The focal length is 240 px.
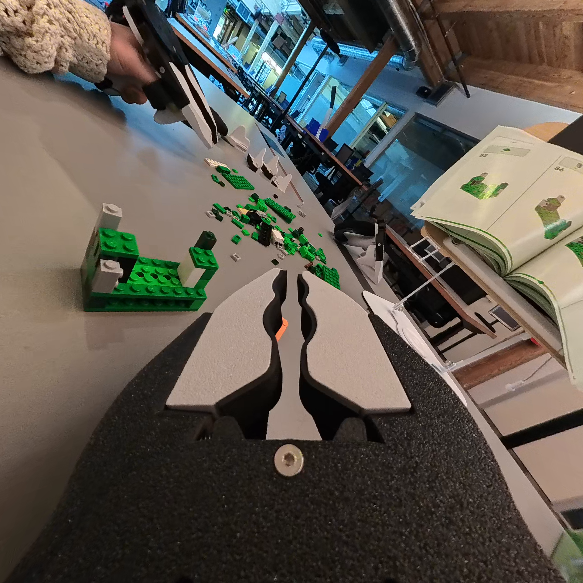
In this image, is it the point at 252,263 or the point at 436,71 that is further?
the point at 436,71

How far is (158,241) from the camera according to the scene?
0.20m

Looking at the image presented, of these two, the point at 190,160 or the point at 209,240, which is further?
the point at 190,160

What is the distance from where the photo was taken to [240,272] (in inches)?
9.82

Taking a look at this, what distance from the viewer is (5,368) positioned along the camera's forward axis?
0.10 metres

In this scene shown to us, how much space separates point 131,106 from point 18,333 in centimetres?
38.2

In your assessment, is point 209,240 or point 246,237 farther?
point 246,237

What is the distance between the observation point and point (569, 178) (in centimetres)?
31.6

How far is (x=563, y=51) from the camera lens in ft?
10.12

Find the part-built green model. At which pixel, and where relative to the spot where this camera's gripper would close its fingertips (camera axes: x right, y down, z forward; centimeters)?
(142, 277), offset (-9.0, 0.1, 0.5)

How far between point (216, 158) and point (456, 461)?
1.627 feet

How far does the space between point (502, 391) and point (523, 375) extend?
0.28 metres

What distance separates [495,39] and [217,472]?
6139mm

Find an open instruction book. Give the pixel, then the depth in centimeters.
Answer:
(504, 220), 31.2 centimeters

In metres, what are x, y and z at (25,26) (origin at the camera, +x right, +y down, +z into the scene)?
(-0.229, -0.229, 0.211)

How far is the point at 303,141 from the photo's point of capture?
394.3 cm

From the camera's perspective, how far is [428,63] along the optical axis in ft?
14.50

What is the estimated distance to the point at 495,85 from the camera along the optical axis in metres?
3.89

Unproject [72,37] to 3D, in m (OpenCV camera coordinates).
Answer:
(-0.212, -0.246, 0.237)
